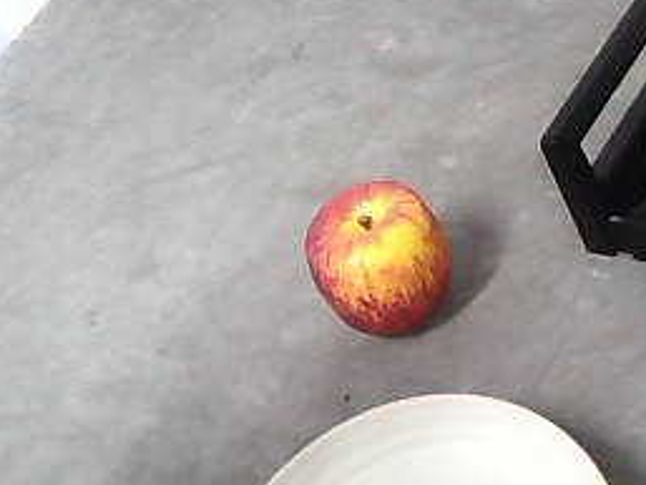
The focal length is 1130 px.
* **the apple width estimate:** 69 mm.
